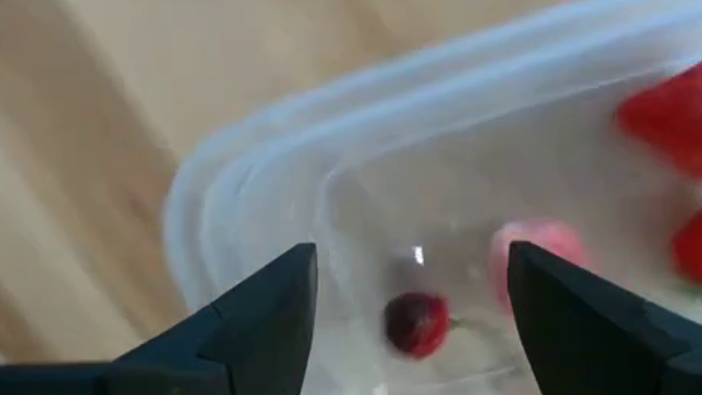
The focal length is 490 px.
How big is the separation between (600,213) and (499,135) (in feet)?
0.128

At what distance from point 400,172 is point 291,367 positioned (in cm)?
7.0

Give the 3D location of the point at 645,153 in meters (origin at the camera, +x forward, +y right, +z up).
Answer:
(0.136, 0.085, 0.013)

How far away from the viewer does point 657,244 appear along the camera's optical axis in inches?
5.60

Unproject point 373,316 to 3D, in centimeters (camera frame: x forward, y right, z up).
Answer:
(14.9, 0.7, -3.6)

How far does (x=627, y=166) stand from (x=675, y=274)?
3.8 cm

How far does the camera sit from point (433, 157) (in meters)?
0.138

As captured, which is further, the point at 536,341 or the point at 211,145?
the point at 211,145

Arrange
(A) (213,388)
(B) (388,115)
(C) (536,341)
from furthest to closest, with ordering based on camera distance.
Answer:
1. (B) (388,115)
2. (C) (536,341)
3. (A) (213,388)

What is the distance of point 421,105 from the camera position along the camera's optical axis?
5.32 inches

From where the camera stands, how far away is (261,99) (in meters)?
0.136

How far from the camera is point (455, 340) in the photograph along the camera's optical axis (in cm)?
15.1

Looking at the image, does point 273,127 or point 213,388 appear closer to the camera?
point 213,388

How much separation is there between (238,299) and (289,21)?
8.4cm

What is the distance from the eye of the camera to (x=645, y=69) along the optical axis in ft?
0.431

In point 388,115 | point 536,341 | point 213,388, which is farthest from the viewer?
point 388,115

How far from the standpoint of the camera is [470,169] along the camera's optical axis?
0.455 ft

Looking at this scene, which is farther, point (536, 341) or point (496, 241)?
point (496, 241)

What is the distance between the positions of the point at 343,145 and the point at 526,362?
89 mm

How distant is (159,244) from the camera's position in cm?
14.6

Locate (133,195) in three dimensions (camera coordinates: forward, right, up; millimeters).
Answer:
(143, -63, 1)

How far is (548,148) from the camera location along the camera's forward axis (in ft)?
0.449

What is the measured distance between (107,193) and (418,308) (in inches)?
3.82
